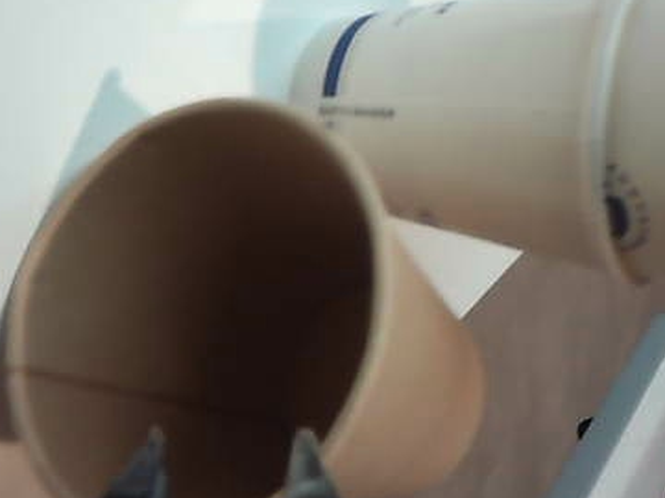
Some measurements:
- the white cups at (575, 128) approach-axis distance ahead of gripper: 0.082 m.
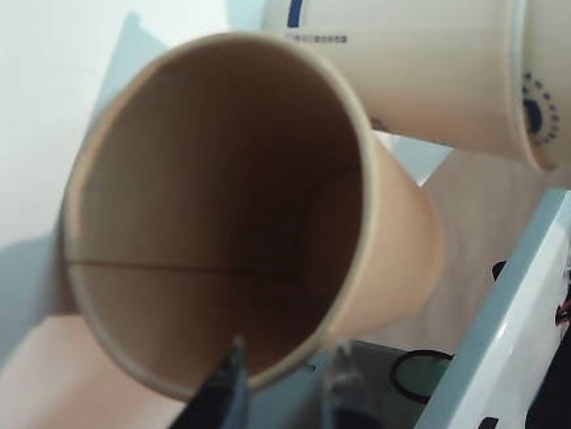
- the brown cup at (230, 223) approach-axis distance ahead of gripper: 0.076 m.
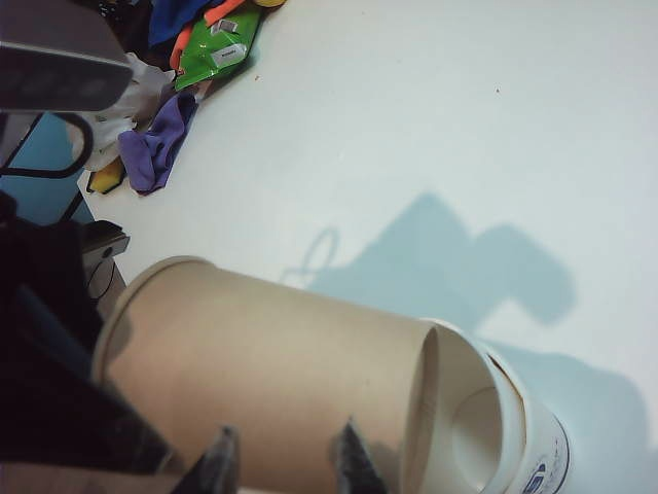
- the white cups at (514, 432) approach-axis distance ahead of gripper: 0.044 m.
